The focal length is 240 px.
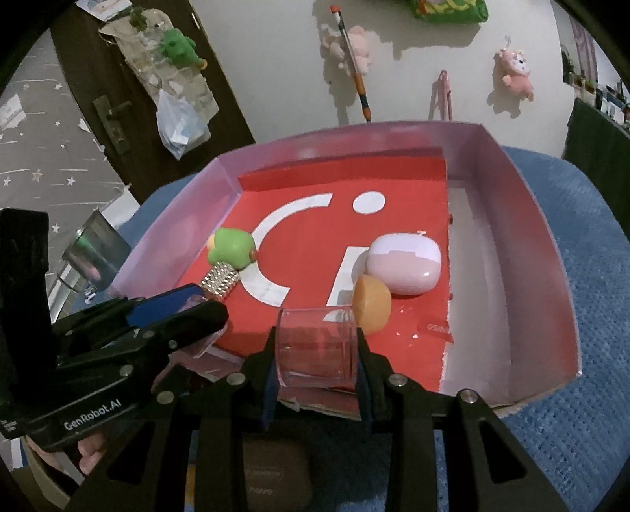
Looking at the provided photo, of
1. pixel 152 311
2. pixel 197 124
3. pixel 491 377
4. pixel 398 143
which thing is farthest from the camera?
pixel 197 124

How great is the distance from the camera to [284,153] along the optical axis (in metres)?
0.250

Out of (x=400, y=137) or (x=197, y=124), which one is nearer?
(x=400, y=137)

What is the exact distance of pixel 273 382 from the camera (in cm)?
8.8

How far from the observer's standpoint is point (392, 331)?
14.3cm

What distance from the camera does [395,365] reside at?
0.129m

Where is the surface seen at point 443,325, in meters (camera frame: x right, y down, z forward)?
(0.079, 0.032, 0.132)

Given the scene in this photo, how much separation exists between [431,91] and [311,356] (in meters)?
1.206

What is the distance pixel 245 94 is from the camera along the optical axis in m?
1.006

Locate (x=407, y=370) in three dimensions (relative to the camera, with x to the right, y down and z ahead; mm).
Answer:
(53, 56, 124)

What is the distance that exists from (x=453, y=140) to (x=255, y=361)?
0.241m

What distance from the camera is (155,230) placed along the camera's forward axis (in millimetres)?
211

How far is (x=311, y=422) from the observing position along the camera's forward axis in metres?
0.123

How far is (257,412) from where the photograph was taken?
2.62 inches

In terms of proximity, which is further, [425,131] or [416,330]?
[425,131]

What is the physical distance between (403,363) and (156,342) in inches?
5.23

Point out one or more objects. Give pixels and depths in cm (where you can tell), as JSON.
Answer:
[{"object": "clear plastic cup", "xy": [315, 343]}, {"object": "pale pink case", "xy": [404, 268], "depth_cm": 14.0}, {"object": "orange disc", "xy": [371, 302], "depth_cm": 12.5}, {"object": "blue cloth", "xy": [583, 315]}, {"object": "metal cup", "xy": [97, 256]}]

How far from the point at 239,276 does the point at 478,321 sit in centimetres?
19.7
